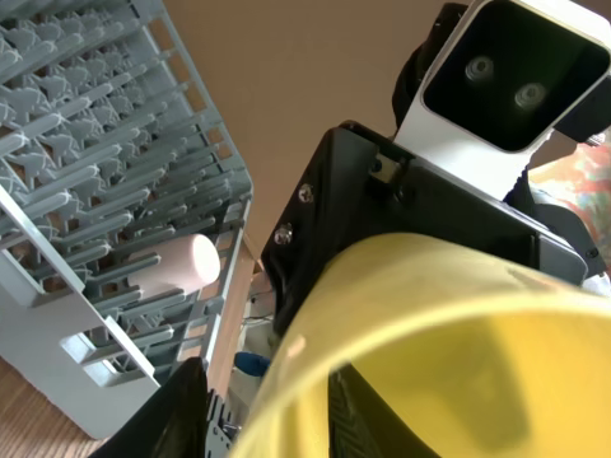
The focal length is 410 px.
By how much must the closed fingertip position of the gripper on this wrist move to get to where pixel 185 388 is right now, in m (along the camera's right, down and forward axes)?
(-0.013, -0.005, -0.022)

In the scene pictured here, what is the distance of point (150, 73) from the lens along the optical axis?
0.64 m

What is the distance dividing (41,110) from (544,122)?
454mm

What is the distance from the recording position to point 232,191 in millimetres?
718

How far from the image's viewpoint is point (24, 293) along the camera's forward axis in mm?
281

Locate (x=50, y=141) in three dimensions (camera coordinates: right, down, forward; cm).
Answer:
(-26.9, -9.2, 41.2)

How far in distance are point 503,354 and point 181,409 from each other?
9.7cm

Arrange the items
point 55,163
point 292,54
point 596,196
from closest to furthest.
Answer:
point 55,163 → point 292,54 → point 596,196

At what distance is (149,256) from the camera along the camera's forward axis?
1.355 ft

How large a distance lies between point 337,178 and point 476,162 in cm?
5.6

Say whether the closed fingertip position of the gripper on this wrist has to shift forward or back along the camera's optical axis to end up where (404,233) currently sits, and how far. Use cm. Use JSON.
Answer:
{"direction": "forward", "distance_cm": 5.3}

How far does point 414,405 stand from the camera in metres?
0.13

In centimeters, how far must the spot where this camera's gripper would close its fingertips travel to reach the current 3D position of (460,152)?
11.1

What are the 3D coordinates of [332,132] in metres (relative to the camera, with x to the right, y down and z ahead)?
(0.009, -0.034, 0.150)

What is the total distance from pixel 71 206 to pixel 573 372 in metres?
0.42

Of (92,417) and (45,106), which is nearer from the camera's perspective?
(92,417)

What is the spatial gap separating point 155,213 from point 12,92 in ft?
0.71

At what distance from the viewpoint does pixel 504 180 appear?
0.16 meters

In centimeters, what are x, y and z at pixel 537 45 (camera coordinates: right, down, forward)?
(7.2, -5.7, 13.4)

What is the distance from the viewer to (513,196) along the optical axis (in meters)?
0.25

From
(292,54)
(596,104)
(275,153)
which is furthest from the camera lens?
(275,153)

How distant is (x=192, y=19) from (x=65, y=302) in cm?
56.1

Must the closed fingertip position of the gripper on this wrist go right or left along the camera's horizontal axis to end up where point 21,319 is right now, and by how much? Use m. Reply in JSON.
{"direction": "left", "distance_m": 0.204}

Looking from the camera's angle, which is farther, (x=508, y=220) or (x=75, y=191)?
(x=75, y=191)

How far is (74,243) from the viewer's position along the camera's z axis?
0.38 meters

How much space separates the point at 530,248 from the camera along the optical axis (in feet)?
0.49

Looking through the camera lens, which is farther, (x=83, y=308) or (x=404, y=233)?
(x=83, y=308)
